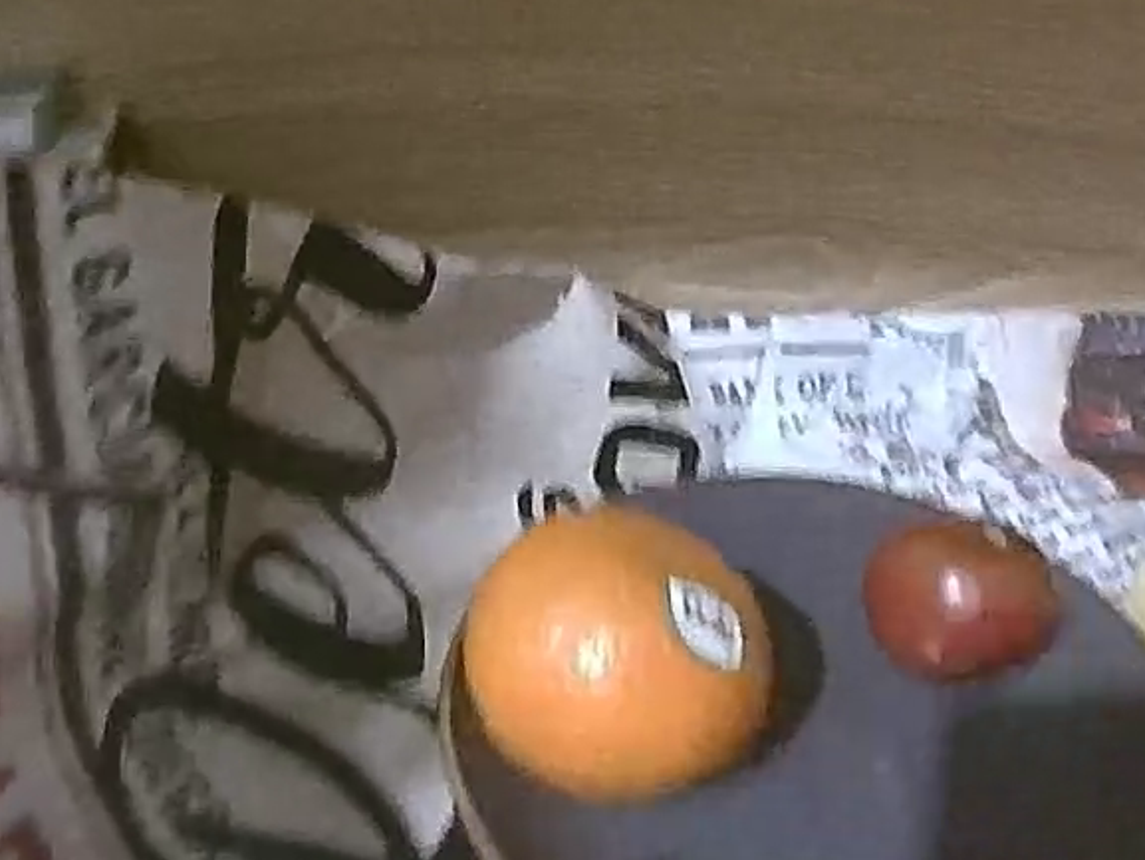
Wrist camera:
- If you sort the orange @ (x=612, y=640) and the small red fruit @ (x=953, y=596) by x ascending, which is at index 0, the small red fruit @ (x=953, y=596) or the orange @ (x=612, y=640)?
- The orange
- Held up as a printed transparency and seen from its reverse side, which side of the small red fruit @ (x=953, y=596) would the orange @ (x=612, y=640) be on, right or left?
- Right
